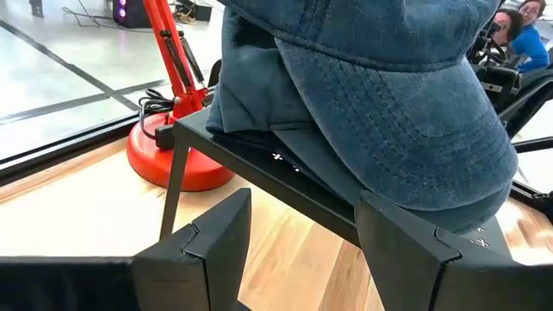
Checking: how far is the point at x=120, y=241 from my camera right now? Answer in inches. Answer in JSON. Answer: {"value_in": 10.3}
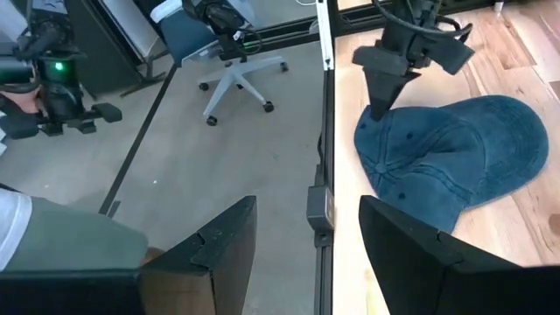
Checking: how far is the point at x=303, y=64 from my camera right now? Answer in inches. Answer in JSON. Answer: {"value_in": 82.3}
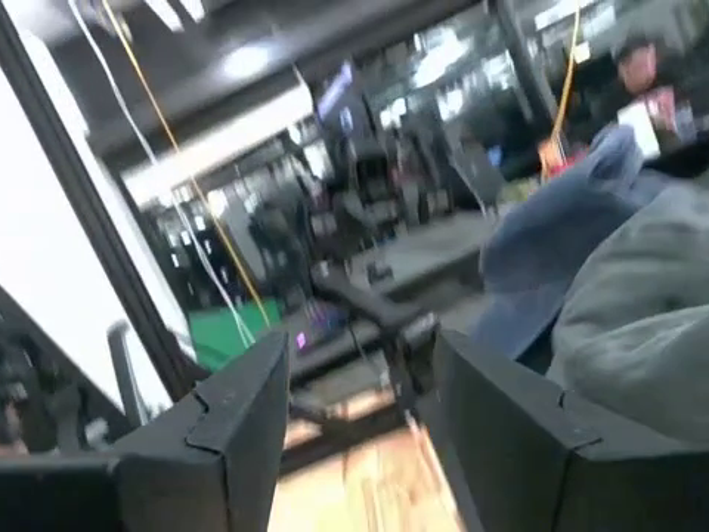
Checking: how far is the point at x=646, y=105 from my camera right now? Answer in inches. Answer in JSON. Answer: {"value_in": 93.4}
